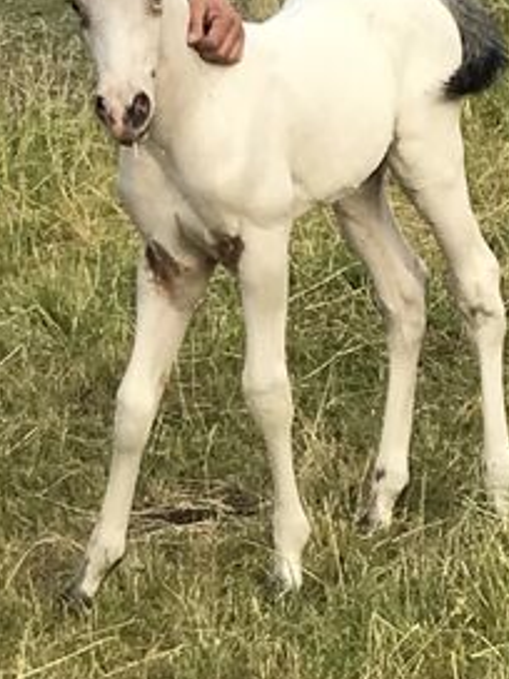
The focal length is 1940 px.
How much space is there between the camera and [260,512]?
14.7 feet

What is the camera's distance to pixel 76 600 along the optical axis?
4.05m

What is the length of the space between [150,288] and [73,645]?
0.74 m

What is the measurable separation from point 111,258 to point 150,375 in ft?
5.40

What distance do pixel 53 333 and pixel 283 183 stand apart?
1529mm

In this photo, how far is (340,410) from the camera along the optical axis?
196 inches

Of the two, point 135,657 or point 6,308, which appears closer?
point 135,657

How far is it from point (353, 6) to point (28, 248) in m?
1.78

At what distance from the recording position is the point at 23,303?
5417 millimetres

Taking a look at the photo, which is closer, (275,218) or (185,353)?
(275,218)

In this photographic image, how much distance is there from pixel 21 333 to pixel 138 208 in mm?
1397

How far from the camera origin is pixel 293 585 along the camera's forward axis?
406 centimetres

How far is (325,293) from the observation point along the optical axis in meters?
5.50

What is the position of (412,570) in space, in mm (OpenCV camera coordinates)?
(319, 465, 4041)

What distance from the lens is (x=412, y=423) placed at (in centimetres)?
478

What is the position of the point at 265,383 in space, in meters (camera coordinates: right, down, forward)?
(0.02, 0.09, 4.03)

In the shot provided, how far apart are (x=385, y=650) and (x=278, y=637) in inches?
9.4

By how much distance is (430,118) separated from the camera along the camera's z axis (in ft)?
14.5

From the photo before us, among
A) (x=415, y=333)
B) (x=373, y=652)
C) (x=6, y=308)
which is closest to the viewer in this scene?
(x=373, y=652)

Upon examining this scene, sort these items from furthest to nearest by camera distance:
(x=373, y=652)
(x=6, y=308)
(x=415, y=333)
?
(x=6, y=308), (x=415, y=333), (x=373, y=652)

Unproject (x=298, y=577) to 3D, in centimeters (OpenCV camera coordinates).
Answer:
(9, 49, 408)

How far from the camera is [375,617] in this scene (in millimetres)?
3768
